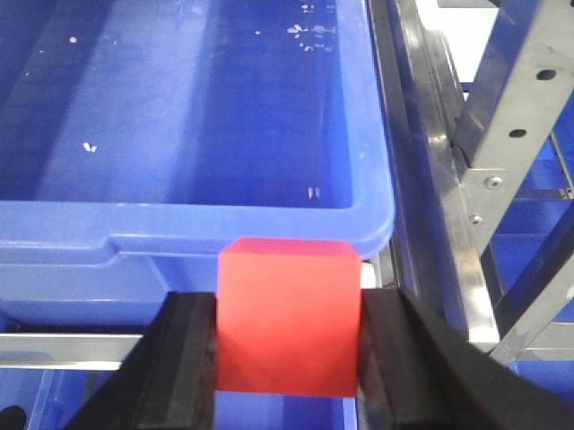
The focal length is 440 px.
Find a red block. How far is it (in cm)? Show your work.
Position in the image: (287, 315)
Edges: (216, 314), (359, 320)
Apparent size = sqrt((359 - 216)**2 + (320 - 314)**2) = 143 px
Actual size ~ 3.2 cm
Depth = focal length * actual size / apparent size = 440 * 3.2 / 143 = 9.8 cm
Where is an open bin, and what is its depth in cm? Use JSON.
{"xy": [224, 224], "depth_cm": 18.1}
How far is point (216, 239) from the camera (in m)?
0.18
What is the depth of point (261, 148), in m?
0.42
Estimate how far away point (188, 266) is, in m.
0.23
